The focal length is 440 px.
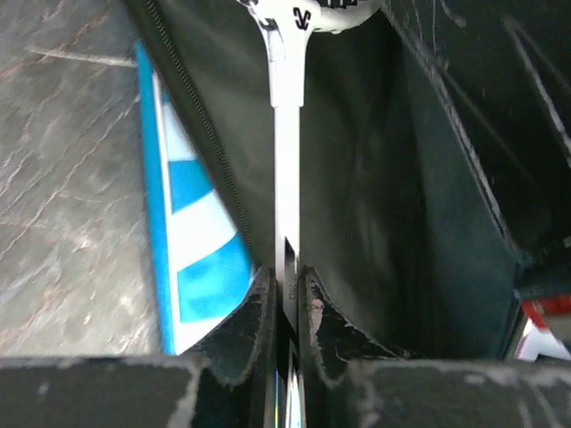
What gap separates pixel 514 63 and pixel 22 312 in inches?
8.58

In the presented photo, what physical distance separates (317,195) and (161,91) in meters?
0.11

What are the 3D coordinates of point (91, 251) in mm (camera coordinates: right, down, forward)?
(-97, 19, 218)

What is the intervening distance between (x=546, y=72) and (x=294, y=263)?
0.08 metres

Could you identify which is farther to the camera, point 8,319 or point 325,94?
point 325,94

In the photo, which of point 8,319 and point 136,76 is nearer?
point 8,319

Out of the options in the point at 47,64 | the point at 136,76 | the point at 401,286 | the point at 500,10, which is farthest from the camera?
the point at 401,286

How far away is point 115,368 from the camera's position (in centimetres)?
3.4

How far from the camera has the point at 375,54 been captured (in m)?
0.29

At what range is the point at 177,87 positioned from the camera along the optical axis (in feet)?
0.72

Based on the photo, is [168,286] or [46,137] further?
[168,286]

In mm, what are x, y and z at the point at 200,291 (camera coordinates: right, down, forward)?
(-46, 42, 237)

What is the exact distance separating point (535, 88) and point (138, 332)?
218mm

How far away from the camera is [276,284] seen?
12.1 cm

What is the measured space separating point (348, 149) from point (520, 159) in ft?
0.62

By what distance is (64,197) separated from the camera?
20.8 cm

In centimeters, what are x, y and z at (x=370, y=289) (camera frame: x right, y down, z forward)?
(6.1, 5.4, 30.8)

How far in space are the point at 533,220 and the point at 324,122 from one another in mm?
186

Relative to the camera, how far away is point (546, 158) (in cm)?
9.7

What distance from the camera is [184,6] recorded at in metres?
0.21

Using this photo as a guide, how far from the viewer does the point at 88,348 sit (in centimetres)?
22.2

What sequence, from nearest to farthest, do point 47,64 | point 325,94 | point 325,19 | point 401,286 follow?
1. point 325,19
2. point 47,64
3. point 325,94
4. point 401,286

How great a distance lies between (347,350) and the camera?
7.8 centimetres
